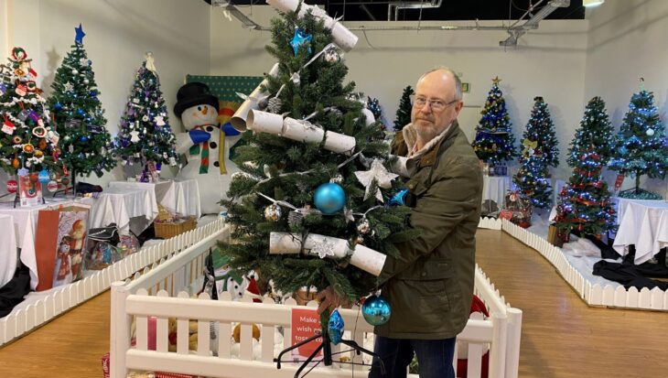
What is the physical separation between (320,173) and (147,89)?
5385 mm

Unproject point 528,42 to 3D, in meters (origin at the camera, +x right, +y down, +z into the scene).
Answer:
(3.74, -2.81, 9.32)

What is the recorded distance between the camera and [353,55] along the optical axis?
9.61m

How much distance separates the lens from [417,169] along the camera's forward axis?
1.63m

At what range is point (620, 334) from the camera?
11.7ft

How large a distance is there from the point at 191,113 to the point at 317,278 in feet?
22.9

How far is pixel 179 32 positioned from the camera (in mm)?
8281

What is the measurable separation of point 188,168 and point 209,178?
38 cm

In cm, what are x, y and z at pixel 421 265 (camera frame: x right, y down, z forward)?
(28, 25, 155)

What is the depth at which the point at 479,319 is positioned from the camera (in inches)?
78.8

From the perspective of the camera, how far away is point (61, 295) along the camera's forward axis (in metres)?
3.50

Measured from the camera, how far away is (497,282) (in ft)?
15.8

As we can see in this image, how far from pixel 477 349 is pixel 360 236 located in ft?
2.91

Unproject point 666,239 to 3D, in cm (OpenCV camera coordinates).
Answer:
(339, 51, 495)

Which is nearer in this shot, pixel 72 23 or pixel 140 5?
pixel 72 23

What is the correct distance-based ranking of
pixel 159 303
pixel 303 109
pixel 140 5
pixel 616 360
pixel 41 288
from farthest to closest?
1. pixel 140 5
2. pixel 41 288
3. pixel 616 360
4. pixel 159 303
5. pixel 303 109

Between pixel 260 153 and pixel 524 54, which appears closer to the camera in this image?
pixel 260 153

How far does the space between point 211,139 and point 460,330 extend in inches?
275

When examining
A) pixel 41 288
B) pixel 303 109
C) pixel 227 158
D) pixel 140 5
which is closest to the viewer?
pixel 303 109

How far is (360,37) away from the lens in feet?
31.5

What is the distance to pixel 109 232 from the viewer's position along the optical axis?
460 centimetres

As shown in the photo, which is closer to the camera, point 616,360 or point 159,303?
point 159,303

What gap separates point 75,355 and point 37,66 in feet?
10.2
